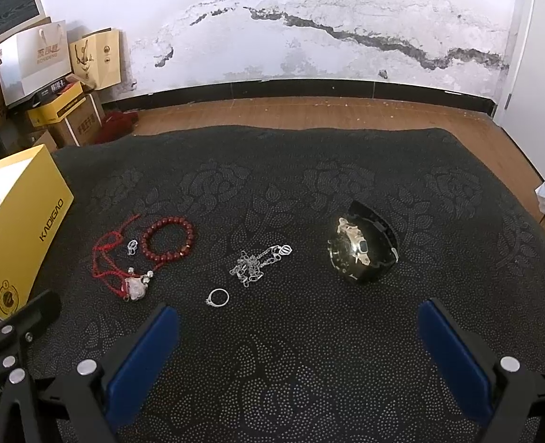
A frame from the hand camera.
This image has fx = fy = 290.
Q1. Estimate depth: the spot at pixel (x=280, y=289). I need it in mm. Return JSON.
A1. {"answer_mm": 265}

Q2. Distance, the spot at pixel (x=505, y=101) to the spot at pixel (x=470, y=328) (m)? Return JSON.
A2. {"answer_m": 1.704}

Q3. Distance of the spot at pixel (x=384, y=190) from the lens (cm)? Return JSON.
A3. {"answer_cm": 34.1}

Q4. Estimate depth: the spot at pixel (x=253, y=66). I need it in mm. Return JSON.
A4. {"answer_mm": 1414}

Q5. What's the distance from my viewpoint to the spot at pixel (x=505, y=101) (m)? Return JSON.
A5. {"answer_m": 1.169}

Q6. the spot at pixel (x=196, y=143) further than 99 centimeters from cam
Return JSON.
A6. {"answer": false}

